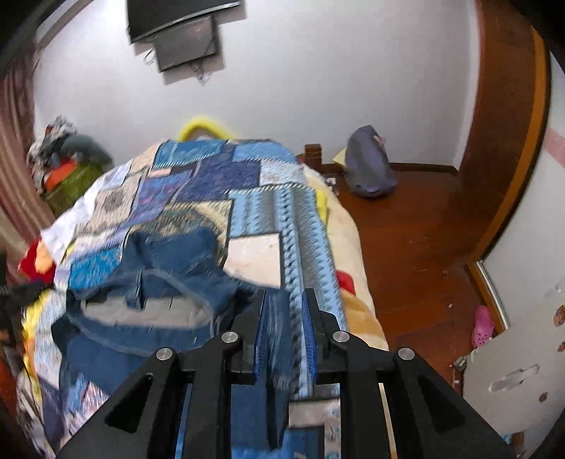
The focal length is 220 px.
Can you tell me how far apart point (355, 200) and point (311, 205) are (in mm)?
1004

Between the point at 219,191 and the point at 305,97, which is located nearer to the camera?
the point at 219,191

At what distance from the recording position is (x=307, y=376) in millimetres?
208

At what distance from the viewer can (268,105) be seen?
122.1 cm

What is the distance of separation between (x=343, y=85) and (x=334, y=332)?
1512 mm

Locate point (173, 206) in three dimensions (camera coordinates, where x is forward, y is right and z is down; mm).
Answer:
(442, -254, -72)

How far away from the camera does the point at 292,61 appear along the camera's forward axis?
3.298 ft

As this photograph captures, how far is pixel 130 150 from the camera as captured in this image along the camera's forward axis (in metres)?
1.299

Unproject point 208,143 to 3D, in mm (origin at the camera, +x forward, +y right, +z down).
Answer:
(702, -282, -345)

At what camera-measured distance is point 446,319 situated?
0.737 m

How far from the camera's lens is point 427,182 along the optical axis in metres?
1.468

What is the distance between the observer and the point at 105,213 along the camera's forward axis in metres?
0.544

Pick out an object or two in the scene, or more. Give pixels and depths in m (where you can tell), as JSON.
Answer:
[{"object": "screen", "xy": [171, 10]}, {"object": "grey backpack", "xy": [369, 169], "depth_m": 1.267}, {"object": "jacket", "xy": [159, 300], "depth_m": 0.279}]

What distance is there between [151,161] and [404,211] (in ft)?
4.573

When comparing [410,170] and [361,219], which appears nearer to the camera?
[361,219]

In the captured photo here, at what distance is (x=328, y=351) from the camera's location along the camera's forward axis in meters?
0.073

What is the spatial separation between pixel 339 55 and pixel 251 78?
57.9 centimetres

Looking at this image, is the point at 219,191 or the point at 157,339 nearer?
the point at 157,339
